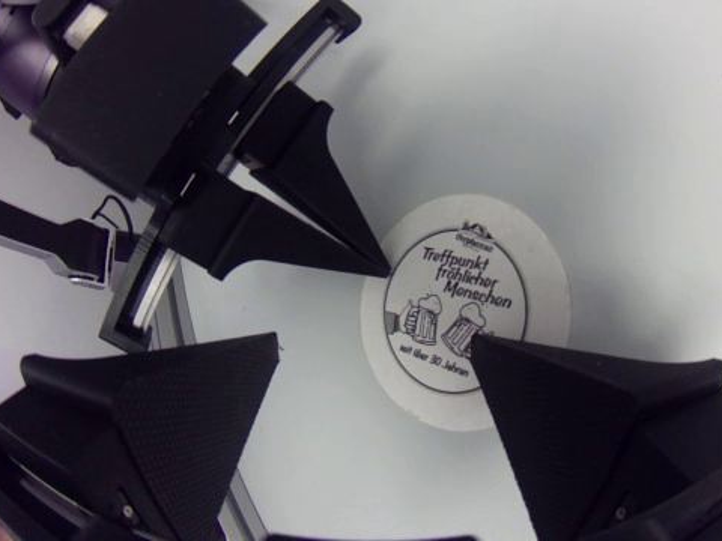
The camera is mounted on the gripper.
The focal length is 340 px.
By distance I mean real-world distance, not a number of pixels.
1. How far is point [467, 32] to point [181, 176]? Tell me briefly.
My estimate is 15.7 cm.
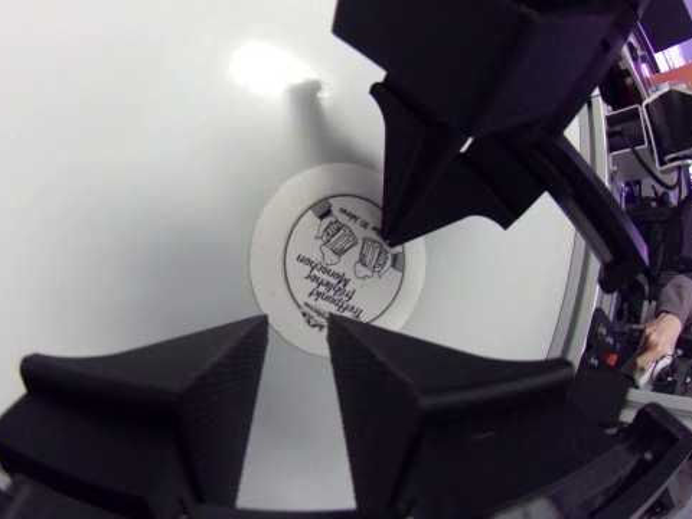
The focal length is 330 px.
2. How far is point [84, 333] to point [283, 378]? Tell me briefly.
My estimate is 10.3 cm.
